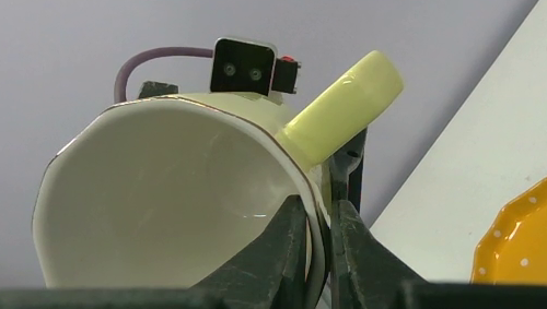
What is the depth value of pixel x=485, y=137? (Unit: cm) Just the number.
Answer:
66.4
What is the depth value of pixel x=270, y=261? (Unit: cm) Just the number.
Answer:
9.3
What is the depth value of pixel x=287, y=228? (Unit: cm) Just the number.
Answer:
11.4
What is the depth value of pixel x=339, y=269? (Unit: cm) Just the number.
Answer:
9.3
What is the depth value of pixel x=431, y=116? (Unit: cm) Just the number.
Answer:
77.7
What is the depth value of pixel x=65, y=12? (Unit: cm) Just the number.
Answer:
64.2
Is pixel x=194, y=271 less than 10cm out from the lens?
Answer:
Nope.
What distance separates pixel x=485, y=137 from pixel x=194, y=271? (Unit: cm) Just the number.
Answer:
60.4
